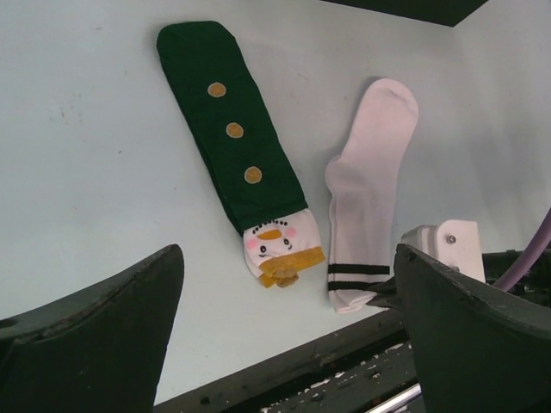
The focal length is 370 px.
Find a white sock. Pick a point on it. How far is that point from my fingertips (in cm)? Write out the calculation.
Where the fingertips would meet: at (288, 252), depth ≈ 14.9 cm
White sock: at (362, 171), depth ≈ 42.2 cm
Forward = object depth - fingertip depth = 42.2 - 14.9 = 27.3 cm
Right of the fingertips ≈ 8.1 cm
Down from the fingertips ≈ -5.9 cm
Total distance = √(forward² + right² + down²) = √(27.3² + 8.1² + (-5.9)²) = 29.1 cm
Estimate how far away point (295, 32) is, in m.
0.42
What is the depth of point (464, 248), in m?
0.24
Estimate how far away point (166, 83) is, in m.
0.35
